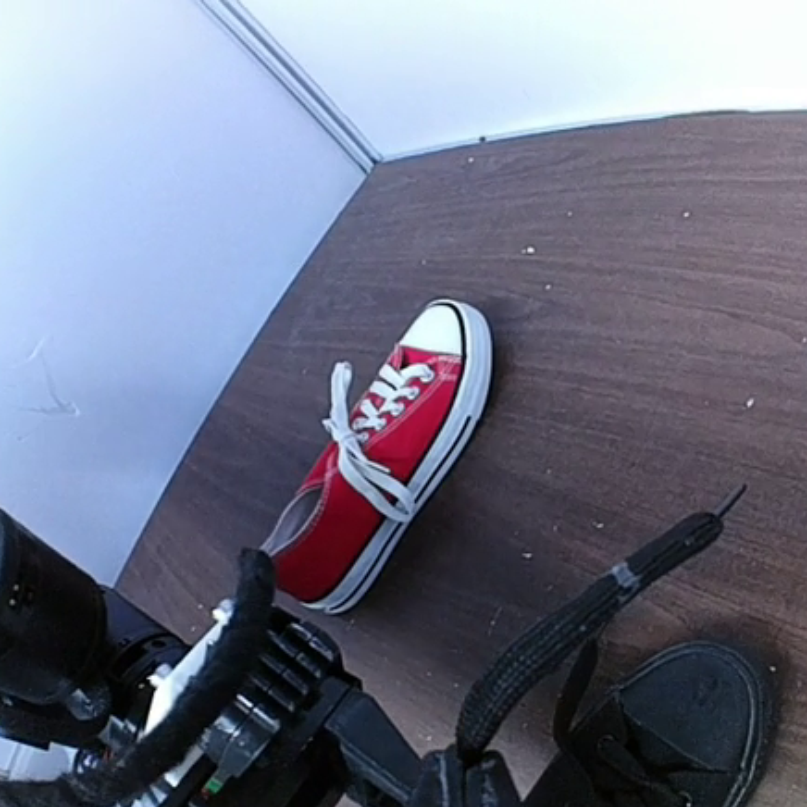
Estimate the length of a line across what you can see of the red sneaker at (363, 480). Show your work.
Real size: about 23.9 cm
Edges: (303, 601), (453, 302)
Size in the image = sqrt((453 - 303)^2 + (601 - 302)^2) = 335 px
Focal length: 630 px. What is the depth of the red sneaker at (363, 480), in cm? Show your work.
Distance from the camera = focal length * real size / size in the image = 630 * 23.9 / 335 = 44.9 cm
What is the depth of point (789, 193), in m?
0.386
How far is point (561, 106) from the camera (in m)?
0.592
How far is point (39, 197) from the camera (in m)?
0.559
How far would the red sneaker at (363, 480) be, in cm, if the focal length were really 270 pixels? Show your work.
Distance from the camera = focal length * real size / size in the image = 270 * 23.9 / 335 = 19.3 cm
